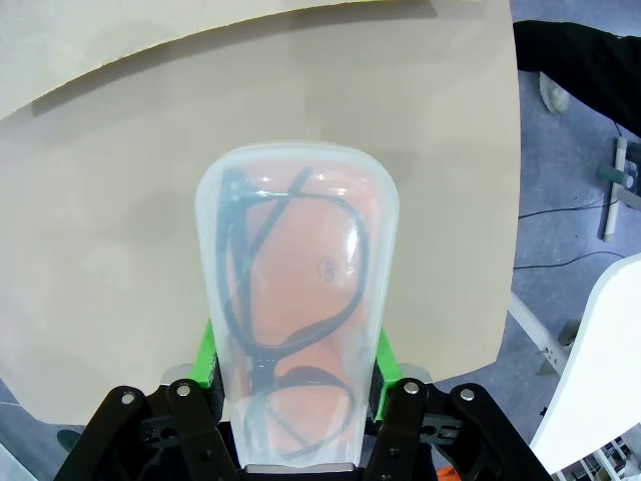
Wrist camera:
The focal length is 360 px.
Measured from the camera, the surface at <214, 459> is 7.2 cm away.
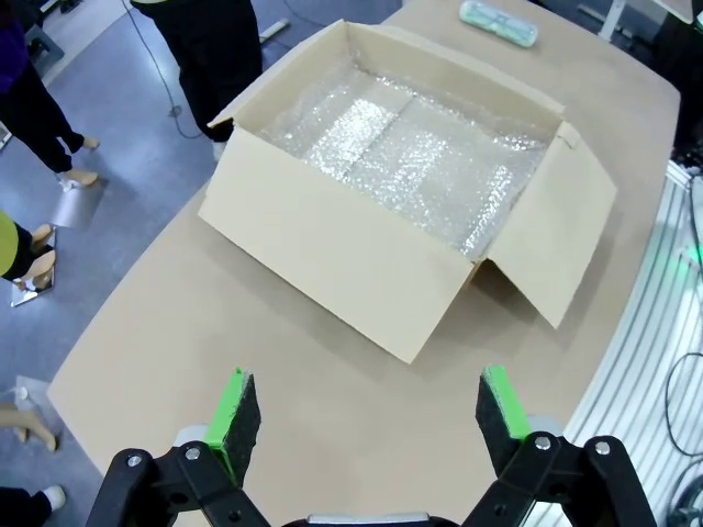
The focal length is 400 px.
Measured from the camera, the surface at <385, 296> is 41.7 cm away.
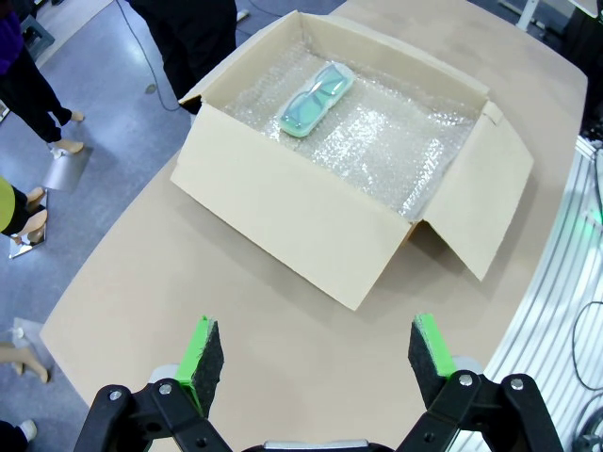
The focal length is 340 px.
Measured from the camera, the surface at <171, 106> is 173.4 cm away.
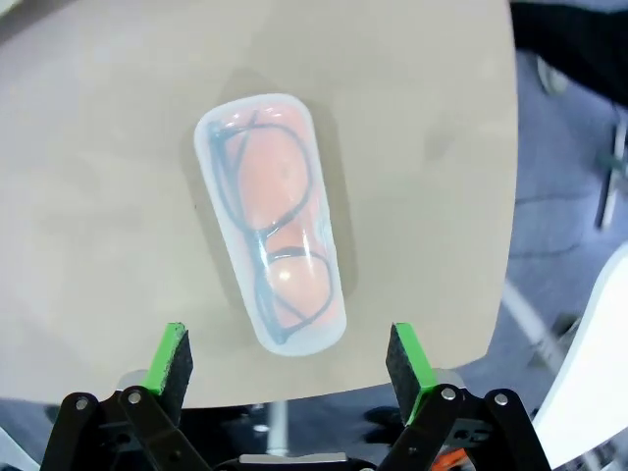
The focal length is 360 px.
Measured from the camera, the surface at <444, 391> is 9.4 cm away.
